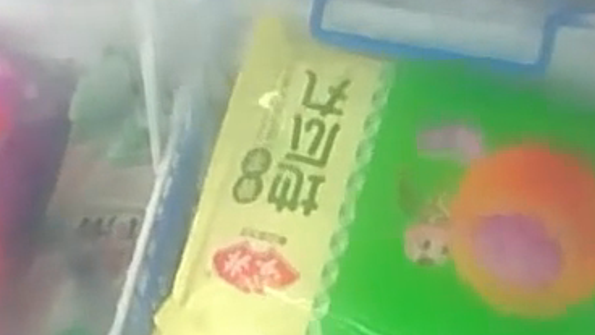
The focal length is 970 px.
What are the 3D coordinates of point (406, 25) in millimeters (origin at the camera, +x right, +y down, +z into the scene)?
(58, -75, 519)

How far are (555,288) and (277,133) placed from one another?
158mm

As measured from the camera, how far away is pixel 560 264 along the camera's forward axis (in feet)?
1.536

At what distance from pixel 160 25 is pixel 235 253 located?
0.160 meters

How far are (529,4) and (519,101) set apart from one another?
0.055m

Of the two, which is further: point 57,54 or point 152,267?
point 57,54

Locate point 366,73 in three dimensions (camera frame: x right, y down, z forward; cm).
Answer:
(3.5, -4.8, 50.4)

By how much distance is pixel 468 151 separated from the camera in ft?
1.579

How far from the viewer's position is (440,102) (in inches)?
19.71

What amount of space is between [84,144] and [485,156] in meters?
0.300

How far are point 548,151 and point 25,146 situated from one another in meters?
0.374

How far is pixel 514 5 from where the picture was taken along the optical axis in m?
0.518

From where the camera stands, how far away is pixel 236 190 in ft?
1.597

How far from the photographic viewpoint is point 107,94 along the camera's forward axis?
0.632 m

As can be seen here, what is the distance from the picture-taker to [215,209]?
1.607 feet

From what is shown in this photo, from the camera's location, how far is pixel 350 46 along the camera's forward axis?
0.516 m

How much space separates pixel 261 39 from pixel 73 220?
0.252 m

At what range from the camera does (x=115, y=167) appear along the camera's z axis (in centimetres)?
67.3

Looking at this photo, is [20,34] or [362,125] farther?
[20,34]

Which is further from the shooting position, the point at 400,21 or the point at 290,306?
the point at 400,21

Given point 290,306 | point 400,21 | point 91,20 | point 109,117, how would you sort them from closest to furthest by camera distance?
1. point 290,306
2. point 400,21
3. point 91,20
4. point 109,117

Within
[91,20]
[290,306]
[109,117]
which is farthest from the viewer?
[109,117]

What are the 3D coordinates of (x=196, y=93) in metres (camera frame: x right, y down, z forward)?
(-0.060, -0.044, 0.580)
